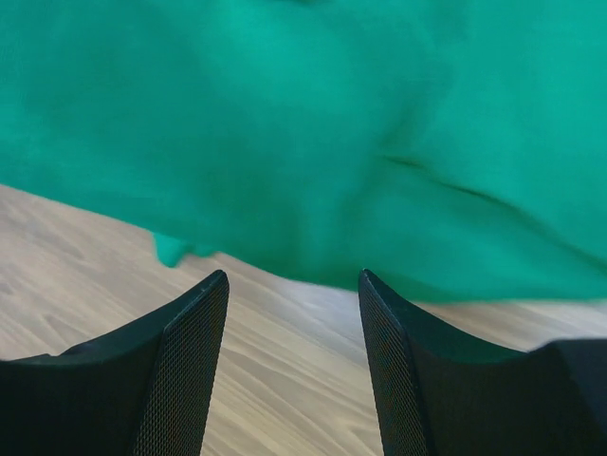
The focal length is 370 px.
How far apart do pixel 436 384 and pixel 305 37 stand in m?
0.18

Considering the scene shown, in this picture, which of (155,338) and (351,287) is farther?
(351,287)

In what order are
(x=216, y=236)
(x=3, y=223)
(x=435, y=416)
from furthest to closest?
1. (x=3, y=223)
2. (x=216, y=236)
3. (x=435, y=416)

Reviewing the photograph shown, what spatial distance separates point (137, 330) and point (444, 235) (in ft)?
0.47

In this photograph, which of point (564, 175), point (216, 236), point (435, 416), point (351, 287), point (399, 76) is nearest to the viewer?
point (435, 416)

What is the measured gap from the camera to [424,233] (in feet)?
0.60

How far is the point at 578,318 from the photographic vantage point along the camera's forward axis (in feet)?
0.53

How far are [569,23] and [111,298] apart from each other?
1.078 ft

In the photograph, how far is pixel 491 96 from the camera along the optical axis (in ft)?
0.55

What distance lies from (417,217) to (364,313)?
68mm

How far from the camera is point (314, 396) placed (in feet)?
0.72

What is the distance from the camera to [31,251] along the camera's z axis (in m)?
0.34

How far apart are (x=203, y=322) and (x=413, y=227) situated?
0.12 metres

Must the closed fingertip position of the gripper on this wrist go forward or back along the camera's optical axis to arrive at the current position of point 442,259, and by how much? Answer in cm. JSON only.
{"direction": "forward", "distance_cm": 3.2}

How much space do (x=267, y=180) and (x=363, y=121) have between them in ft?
0.21

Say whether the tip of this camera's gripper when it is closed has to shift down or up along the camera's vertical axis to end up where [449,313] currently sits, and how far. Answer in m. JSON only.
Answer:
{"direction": "down", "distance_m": 0.021}

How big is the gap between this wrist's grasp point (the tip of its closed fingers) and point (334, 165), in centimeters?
7.7

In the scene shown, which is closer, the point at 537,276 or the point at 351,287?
the point at 537,276

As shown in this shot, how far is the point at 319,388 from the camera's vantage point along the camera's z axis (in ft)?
0.71

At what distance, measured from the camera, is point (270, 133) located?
0.21m

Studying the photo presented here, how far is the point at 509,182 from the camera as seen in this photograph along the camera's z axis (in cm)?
16.5

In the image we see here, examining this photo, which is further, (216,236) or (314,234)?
(216,236)

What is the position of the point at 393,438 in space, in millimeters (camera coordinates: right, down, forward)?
(22, 53, 94)

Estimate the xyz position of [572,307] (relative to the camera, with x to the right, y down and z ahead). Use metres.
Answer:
(0.118, 0.034, 0.163)

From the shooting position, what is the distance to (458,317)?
0.18 metres

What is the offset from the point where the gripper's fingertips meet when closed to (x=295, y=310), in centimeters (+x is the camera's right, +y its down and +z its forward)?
(0.0, 2.8, 7.3)

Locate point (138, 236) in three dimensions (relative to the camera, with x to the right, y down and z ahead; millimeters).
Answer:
(-124, 4, 275)
